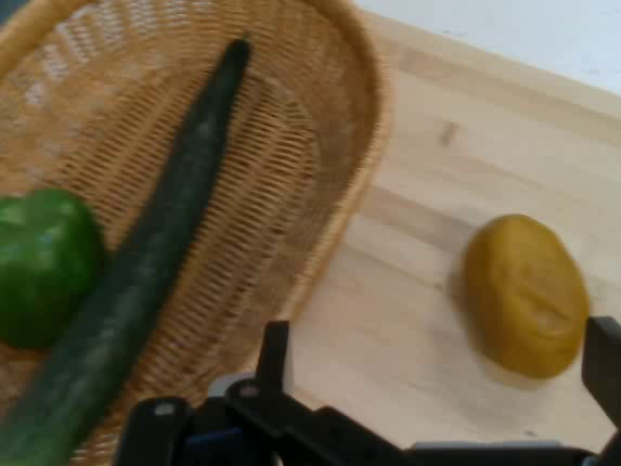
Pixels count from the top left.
Operator: How far into the scene is the spot at pixel <548, 307>, counting from the camera? I need it in mm. Roughly is fine.
Robot: 344 mm
Operator: How far into the scene is the spot at pixel <436, 273>, counting from the camera? I need it in mm. Roughly is fine.
Robot: 410 mm
Operator: How far into the scene is the spot at pixel <405, 93>, counting from the camera? I need it in mm. Roughly is fine.
Robot: 474 mm
Operator: How far into the scene is the spot at pixel <69, 204>, counting from the camera? I need it in mm. Roughly is fine.
Robot: 366 mm
Operator: How far into the scene is the spot at pixel <384, 130>, counting from the camera? I need it in mm. Roughly is fine.
Robot: 370 mm
Operator: How far into the scene is the spot at pixel <432, 352>, counting from the camera? I need it in mm. Roughly is fine.
Robot: 388 mm
Operator: Along the viewing direction, how far away is the spot at pixel <609, 124>? I need it in mm. Roughly is fine.
Robot: 449 mm
Operator: Estimate the true distance between the spot at pixel <432, 352> and the spot at pixel <436, 273>. I need it in mm. Roughly is fine.
Robot: 51 mm
